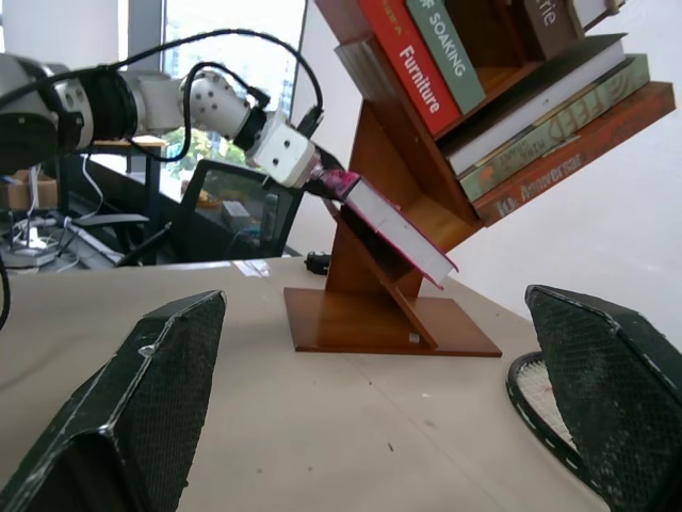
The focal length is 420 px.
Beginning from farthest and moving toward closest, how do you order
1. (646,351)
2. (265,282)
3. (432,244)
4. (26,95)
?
(265,282), (432,244), (26,95), (646,351)

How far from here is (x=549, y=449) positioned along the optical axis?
0.407 metres

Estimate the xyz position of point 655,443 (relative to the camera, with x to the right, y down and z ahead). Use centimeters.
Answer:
(4.8, 2.8, 6.2)

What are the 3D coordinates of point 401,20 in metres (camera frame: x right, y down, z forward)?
(0.060, -0.220, 0.388)

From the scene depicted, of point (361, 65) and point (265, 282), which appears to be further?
point (265, 282)

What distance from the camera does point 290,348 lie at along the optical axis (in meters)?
0.503

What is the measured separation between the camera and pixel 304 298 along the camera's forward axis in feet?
2.028

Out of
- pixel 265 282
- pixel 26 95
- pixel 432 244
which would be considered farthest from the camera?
pixel 265 282

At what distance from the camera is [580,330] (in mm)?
80

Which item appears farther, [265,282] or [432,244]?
[265,282]

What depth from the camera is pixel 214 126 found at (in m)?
0.424

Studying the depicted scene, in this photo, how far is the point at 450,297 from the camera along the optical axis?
28.82 inches

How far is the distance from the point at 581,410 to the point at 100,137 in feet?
1.347

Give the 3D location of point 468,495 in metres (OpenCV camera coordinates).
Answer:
(0.110, 0.200, 0.348)

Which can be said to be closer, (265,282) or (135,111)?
(135,111)

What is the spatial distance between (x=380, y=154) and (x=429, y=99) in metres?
0.170

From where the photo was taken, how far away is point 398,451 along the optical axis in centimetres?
38.0

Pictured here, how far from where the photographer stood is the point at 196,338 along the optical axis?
8.5 cm

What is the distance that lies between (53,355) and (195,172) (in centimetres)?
86.0

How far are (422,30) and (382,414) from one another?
0.376 m

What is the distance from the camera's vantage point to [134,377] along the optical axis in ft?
0.210

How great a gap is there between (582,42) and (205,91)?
1.374 feet

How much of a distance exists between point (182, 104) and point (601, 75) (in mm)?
444
